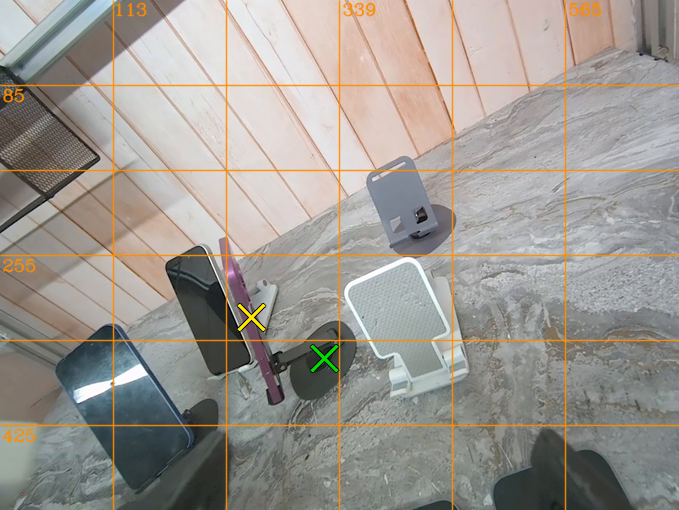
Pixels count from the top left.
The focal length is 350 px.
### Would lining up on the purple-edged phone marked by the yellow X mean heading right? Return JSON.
{"result": false}

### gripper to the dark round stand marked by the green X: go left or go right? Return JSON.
{"result": "left"}

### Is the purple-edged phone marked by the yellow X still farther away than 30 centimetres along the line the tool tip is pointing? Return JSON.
{"result": false}

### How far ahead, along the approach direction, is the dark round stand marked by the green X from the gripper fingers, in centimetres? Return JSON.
{"result_cm": 22.1}

